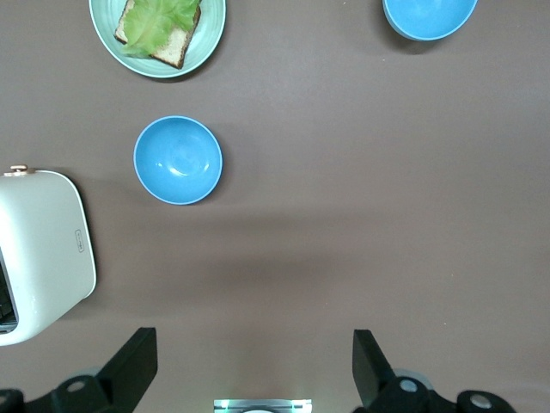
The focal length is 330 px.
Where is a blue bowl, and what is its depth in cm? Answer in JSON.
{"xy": [178, 161], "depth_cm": 54.9}
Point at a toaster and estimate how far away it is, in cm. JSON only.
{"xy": [46, 255], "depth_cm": 46.1}
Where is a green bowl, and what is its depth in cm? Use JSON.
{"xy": [151, 69], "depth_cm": 51.4}
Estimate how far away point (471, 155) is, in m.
0.558
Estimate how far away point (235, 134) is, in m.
0.549
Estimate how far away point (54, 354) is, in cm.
63.7
